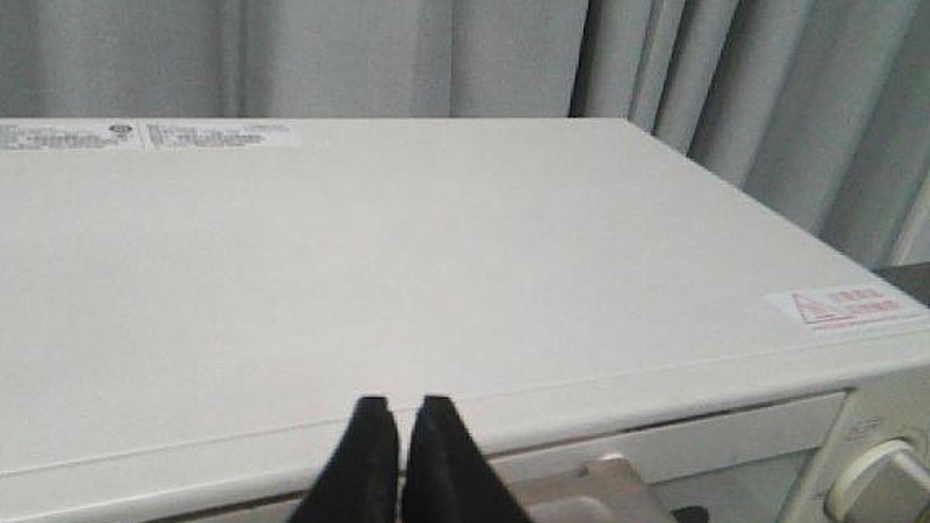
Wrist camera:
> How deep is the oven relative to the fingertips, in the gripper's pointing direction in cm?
approximately 9.1 centimeters
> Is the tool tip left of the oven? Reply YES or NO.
NO
